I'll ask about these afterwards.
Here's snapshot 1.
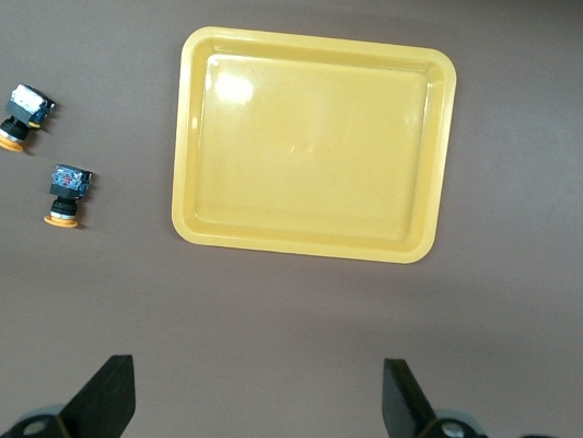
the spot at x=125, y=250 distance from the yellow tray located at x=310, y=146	284 millimeters
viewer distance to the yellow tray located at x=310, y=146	548 millimeters
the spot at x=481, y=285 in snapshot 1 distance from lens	577 millimeters
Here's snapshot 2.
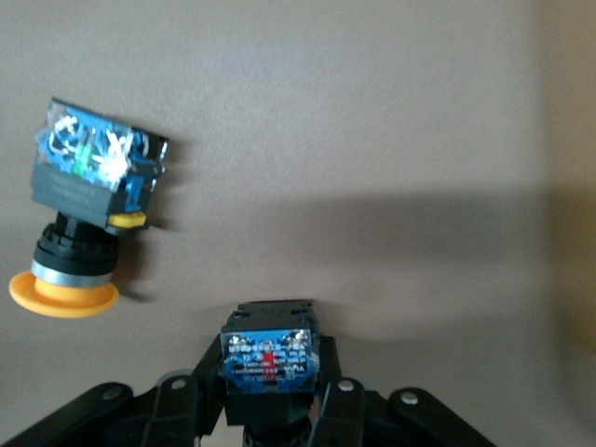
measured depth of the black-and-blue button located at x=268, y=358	135 millimeters
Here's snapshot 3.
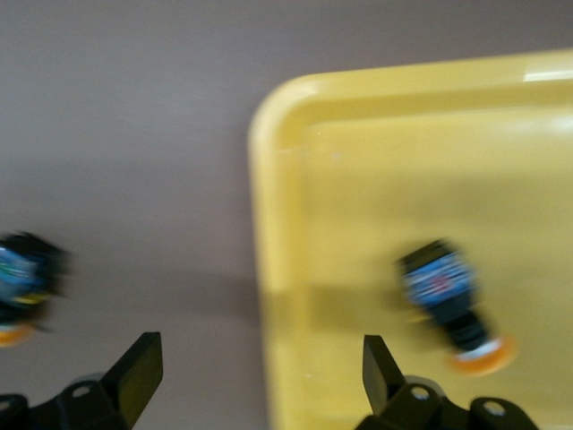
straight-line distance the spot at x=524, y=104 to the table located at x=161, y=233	248 millimeters
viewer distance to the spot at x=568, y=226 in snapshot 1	565 millimeters
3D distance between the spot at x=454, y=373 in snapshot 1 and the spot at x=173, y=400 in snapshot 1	399 millimeters
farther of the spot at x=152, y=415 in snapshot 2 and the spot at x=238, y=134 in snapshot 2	The spot at x=238, y=134 in snapshot 2
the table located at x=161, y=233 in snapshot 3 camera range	252 millimeters
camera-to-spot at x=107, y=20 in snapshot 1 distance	524 millimeters
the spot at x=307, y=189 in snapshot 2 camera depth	152 millimeters
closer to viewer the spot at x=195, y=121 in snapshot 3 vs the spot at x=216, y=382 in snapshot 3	The spot at x=195, y=121 in snapshot 3
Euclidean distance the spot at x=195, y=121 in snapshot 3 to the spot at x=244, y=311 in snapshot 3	139 millimeters
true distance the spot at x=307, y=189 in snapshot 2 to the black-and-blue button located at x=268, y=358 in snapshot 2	69 millimeters
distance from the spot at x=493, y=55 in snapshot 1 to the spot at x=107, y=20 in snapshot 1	491 millimeters
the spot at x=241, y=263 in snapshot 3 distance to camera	248 millimeters
